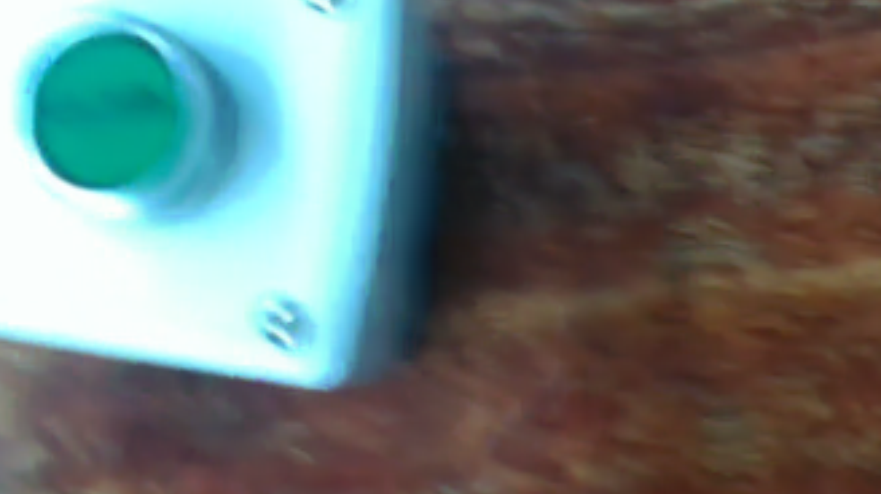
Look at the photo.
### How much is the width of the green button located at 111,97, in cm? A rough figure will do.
Approximately 2cm.

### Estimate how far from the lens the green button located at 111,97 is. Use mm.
Depth: 178mm.

